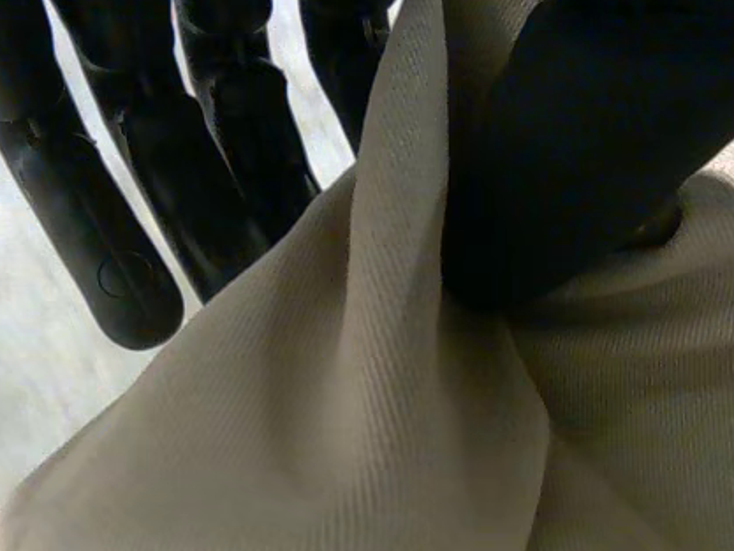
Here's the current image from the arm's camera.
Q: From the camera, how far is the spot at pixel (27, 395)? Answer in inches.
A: 24.1 inches
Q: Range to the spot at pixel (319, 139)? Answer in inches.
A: 32.7 inches
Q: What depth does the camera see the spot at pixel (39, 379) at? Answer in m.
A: 0.622 meters
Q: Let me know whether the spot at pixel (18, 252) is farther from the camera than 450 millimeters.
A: yep
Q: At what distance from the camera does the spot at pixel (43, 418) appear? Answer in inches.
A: 24.0 inches
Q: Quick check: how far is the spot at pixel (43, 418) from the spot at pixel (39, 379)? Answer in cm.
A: 3.7 centimeters
